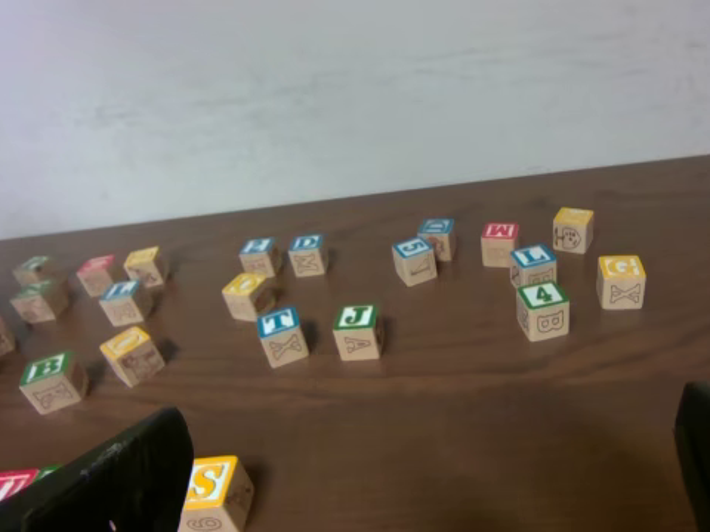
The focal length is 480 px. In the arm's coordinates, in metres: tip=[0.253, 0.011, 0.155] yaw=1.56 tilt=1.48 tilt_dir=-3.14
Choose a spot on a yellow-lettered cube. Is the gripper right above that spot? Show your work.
Yellow-lettered cube: pixel (621, 274)
Spot straight below the gripper: below the image
Error right in the image ≈ 0.134 m
Error up in the image ≈ 0.242 m
Image right, in the arm's axes = (cos(yaw), sin(yaw)) = (cos(1.56), sin(1.56)) = (0.011, 1.000)
Image up, in the arm's axes = (-sin(yaw), cos(yaw)) = (-1.000, 0.011)
Move = error right * image right + error up * image up = 0.134 * (0.011, 1.000) + 0.242 * (-1.000, 0.011) = (-0.241, 0.137) m
Goal = tip + move = (0.253, 0.011) + (-0.241, 0.137) = (0.012, 0.148) m
Distance to move = sqrt((-0.241)^2 + 0.137^2) = 0.277 m
Lined up (within 0.02 m)? 0.277 >= 0.02, so no
